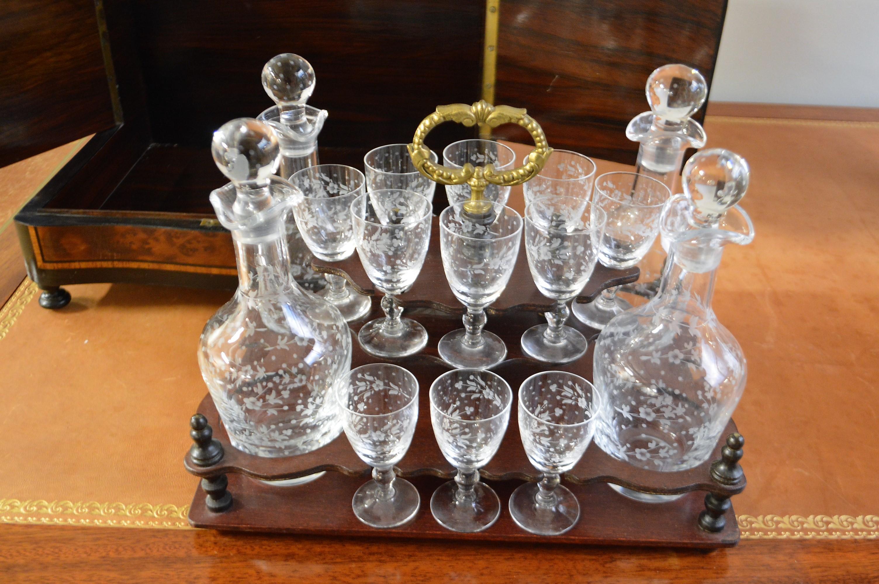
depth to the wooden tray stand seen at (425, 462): 67 centimetres
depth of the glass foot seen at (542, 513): 67 centimetres
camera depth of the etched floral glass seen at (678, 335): 66 centimetres
